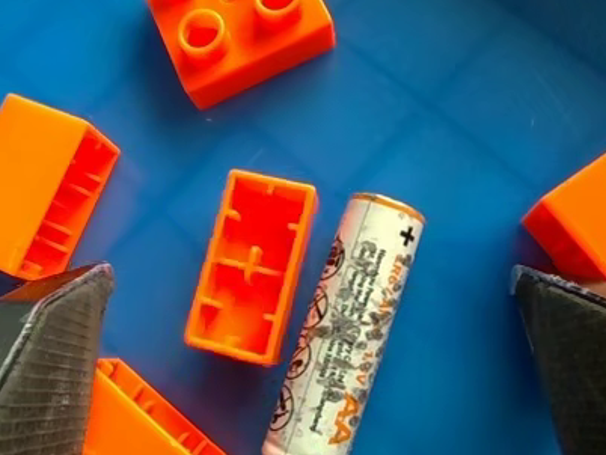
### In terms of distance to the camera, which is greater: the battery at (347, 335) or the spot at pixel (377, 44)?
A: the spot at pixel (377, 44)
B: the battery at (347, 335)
A

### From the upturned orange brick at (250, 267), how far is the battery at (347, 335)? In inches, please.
0.8 inches

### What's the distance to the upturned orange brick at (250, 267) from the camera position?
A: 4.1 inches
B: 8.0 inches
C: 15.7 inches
A

